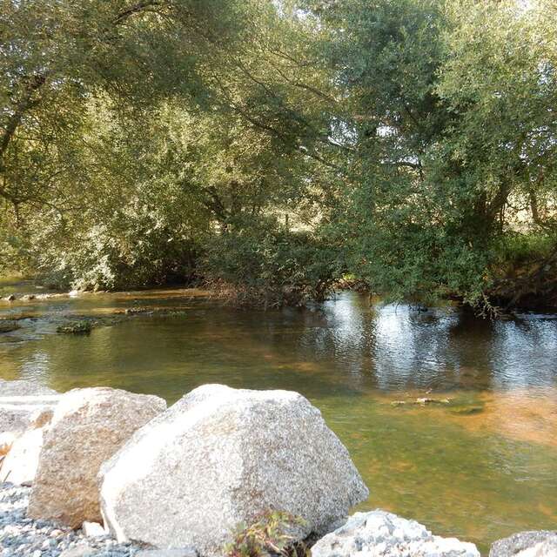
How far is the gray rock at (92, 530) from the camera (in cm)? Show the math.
Endpoints: (81, 529), (106, 532)
True span: about 20.9 cm
Apparent span = sqrt((106 - 81)^2 + (532 - 529)^2) = 25 px
Focal length: about 550 px
Depth = focal length * true span / apparent span = 550 * 20.9 / 25 = 459.8 cm
